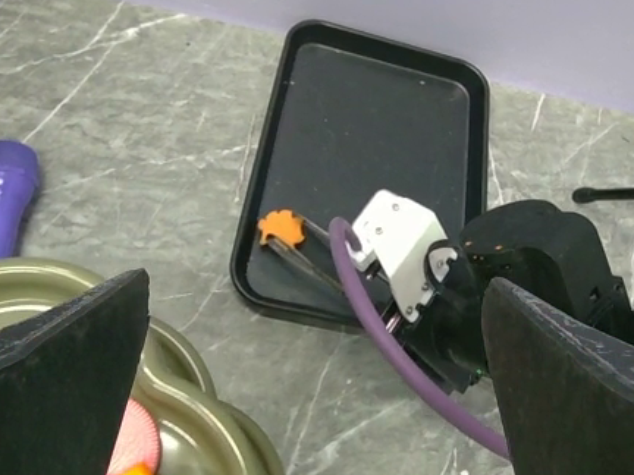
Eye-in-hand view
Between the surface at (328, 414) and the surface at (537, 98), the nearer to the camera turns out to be the surface at (328, 414).
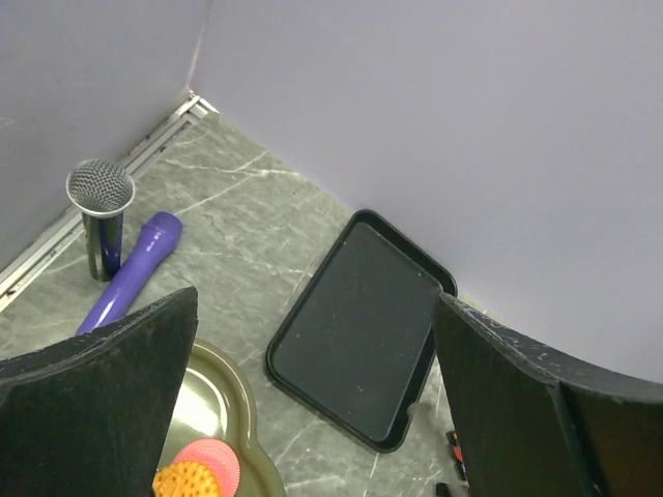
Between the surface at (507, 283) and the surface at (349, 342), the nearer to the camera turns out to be the surface at (349, 342).
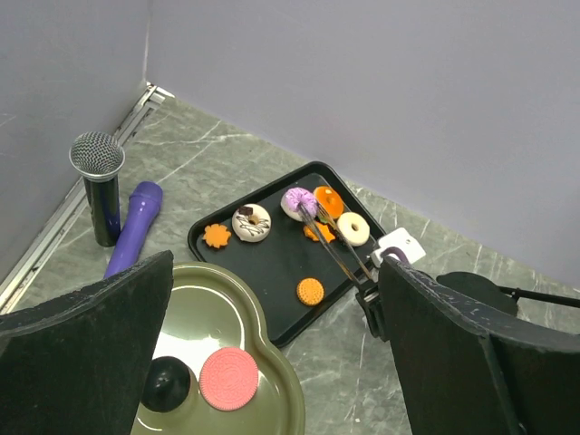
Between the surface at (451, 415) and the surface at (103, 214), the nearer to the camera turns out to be the surface at (451, 415).
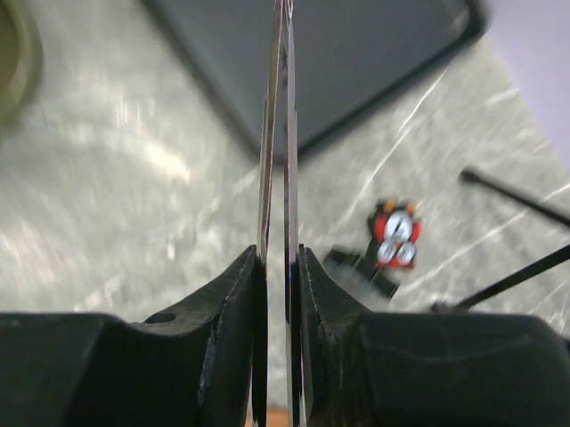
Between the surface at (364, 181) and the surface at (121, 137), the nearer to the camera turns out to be the surface at (121, 137).
